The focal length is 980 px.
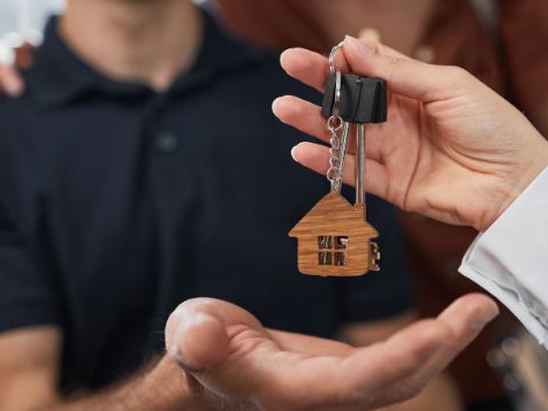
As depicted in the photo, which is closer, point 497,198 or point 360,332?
point 497,198

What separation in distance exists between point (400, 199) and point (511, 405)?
0.37 meters

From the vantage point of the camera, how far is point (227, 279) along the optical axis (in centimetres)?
78

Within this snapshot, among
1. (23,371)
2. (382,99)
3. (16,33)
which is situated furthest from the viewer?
(16,33)

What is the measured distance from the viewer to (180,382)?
0.53m

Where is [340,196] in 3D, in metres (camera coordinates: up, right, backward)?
(0.00, 0.03, -0.50)

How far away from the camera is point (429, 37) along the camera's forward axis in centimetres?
75

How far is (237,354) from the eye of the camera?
0.46 meters

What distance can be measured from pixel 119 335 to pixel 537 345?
33cm

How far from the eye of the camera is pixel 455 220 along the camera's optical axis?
56 cm

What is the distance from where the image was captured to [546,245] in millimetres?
522

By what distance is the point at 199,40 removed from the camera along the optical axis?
2.87 feet

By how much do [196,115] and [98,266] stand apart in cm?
15

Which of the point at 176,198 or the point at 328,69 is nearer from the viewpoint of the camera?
the point at 328,69

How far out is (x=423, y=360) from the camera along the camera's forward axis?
400mm

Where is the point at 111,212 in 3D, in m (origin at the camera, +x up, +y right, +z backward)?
(-0.01, -0.13, -0.81)

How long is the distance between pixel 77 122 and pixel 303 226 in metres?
0.41

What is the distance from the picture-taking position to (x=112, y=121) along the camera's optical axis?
33.3 inches

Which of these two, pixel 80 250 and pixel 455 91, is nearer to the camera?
pixel 455 91

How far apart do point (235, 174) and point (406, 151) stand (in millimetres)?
286

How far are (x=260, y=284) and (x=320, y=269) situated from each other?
0.95 feet

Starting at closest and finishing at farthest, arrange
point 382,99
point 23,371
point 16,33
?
point 382,99
point 23,371
point 16,33

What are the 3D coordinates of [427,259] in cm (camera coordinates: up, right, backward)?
(-4, 13, -81)
